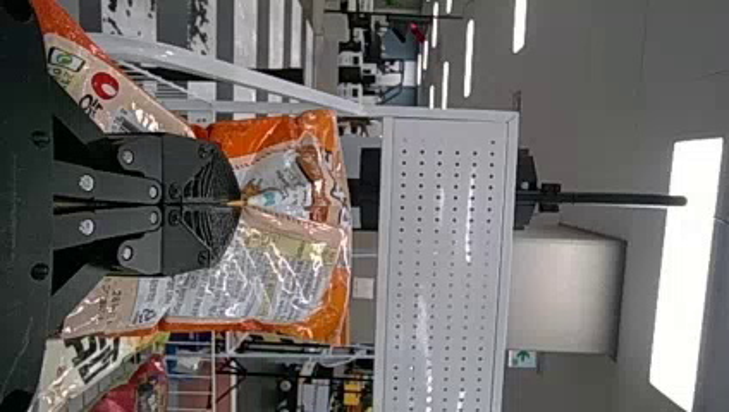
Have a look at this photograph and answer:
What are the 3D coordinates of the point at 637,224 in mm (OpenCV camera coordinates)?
(1540, 111, 2086)

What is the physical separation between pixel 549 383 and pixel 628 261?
4.419 feet

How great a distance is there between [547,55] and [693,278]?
240.5cm

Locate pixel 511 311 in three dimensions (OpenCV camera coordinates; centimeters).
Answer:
(88.0, 64.3, 222.3)

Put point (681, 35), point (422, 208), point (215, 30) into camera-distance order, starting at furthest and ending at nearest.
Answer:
point (215, 30)
point (681, 35)
point (422, 208)

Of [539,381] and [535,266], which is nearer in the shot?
[535,266]

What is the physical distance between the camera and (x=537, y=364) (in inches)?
123.91

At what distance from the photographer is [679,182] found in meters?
1.701

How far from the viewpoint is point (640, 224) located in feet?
6.749

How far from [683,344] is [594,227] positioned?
940mm

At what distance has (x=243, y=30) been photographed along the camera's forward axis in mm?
3248

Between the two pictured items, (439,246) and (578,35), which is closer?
(439,246)

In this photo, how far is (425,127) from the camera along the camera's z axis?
51.7 cm

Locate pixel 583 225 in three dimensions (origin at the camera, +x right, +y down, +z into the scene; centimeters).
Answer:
(151.4, 14.7, 255.9)

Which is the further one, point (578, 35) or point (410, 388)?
point (578, 35)

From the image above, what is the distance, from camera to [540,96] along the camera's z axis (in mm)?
3405

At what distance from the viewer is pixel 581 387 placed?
8.240ft

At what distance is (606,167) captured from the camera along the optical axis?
8.004ft

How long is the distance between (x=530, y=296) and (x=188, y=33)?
266.1 centimetres

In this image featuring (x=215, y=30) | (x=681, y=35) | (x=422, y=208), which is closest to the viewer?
(x=422, y=208)

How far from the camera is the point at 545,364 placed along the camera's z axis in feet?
9.822

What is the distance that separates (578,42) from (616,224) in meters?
1.508

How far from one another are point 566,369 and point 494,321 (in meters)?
2.705
